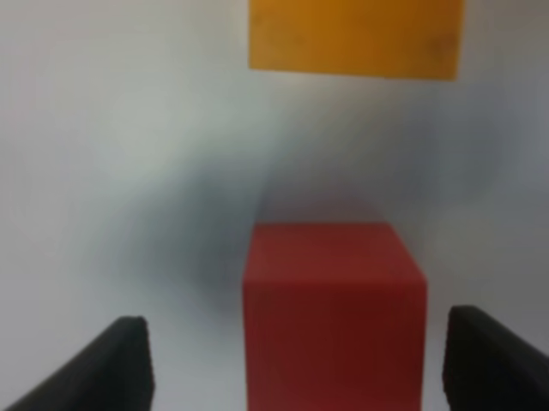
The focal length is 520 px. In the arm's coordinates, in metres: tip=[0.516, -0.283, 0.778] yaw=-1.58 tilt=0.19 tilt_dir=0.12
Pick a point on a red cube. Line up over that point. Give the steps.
Red cube: at (334, 312)
Where the gripper would land: (292, 341)
Error right in the picture ~ 0.008 m
Error up in the picture ~ 0.012 m
Picture right, in the arm's axes = (cos(yaw), sin(yaw)) = (cos(-1.58), sin(-1.58)) = (-0.009, -1.000)
Picture up, in the arm's axes = (-sin(yaw), cos(yaw)) = (1.000, -0.009)
Move = error right * picture right + error up * picture up = 0.008 * (-0.009, -1.000) + 0.012 * (1.000, -0.009) = (0.012, -0.008) m
Goal = tip + move = (0.516, -0.283) + (0.012, -0.008) = (0.528, -0.291) m
Distance to move = sqrt(0.012**2 + (-0.008)**2) = 0.014 m
Lined up already (within 0.02 m)? 0.014 < 0.02, so yes
